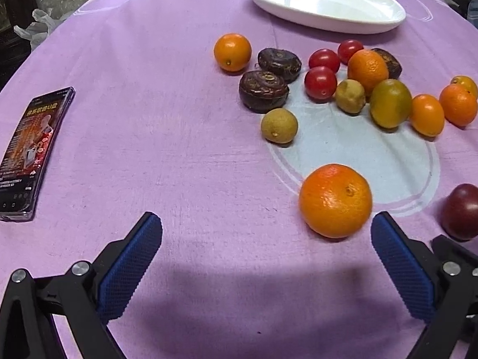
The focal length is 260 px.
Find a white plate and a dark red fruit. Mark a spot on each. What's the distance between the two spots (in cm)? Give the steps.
White plate: pixel (330, 2), depth ~ 37.0 cm
Dark red fruit: pixel (323, 57), depth ~ 22.7 cm
Difference across the image ~ 16.3 cm
Depth difference = 37.0 - 22.7 = 14.3 cm
Distance = sqrt(difference across the image**2 + depth difference**2) = sqrt(16.3**2 + 14.3**2) = 21.7 cm
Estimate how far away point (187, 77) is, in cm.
23.6
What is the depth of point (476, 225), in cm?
11.9
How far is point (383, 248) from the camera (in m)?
0.094
